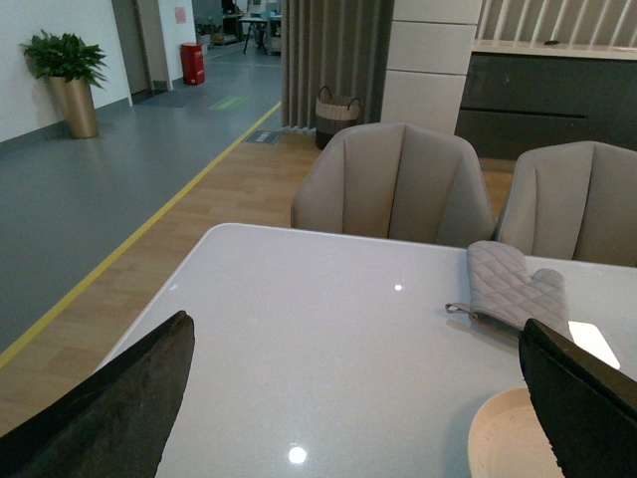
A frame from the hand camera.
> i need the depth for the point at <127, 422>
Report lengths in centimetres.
approximately 7.2 centimetres
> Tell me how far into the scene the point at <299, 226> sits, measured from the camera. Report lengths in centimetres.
approximately 95.7 centimetres
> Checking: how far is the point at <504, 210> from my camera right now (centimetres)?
approximately 86.7 centimetres
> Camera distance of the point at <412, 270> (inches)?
approximately 29.2 inches
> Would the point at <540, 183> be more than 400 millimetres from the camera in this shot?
yes
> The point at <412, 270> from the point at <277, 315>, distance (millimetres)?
approximately 275 millimetres
